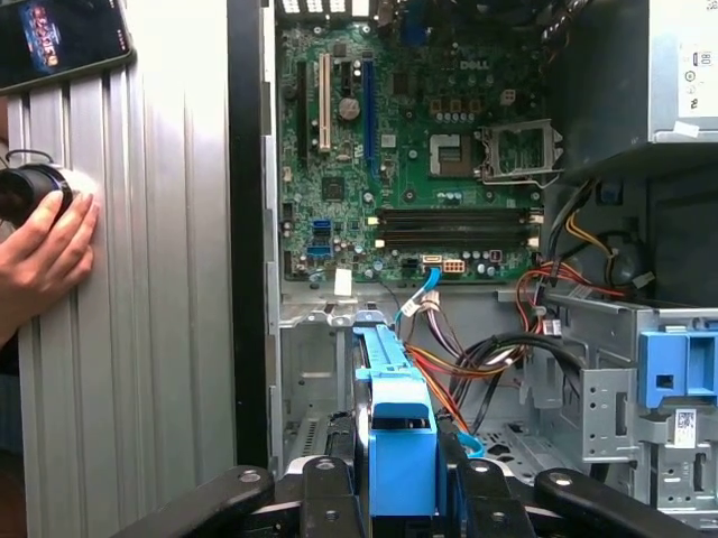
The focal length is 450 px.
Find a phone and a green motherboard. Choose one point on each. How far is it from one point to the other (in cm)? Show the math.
Phone: at (53, 39), depth ≈ 41.2 cm
Green motherboard: at (405, 145), depth ≈ 41.1 cm
Offset in the image plane ≈ 34.5 cm
Depth offset = 41.2 - 41.1 = 0.1 cm
Distance = √(offset in the image plane² + depth offset²) = √(34.5² + 0.1²) = 34.5 cm
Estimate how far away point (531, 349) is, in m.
0.378
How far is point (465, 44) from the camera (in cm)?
40.6
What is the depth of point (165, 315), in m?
0.433
